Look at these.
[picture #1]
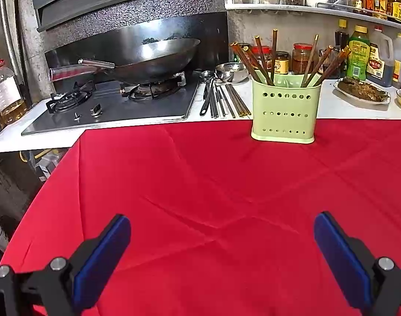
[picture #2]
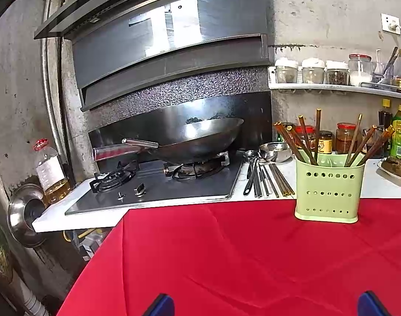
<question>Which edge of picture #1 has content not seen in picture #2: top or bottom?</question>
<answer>Bottom</answer>
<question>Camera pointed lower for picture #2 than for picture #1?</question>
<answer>No</answer>
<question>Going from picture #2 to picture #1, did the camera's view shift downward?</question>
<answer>Yes</answer>
